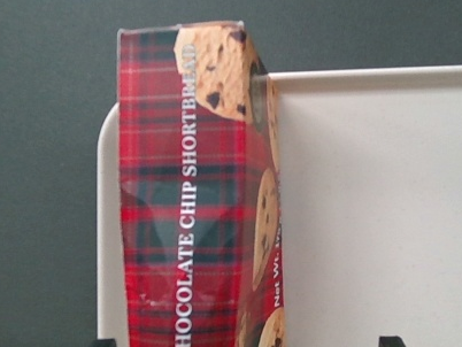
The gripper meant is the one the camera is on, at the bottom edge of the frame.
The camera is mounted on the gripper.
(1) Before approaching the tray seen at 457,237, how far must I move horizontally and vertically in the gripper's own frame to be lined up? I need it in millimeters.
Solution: 96 millimeters right, 26 millimeters up
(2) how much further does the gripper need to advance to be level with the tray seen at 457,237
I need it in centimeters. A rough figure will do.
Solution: around 5 centimeters
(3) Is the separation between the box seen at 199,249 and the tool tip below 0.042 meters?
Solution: no
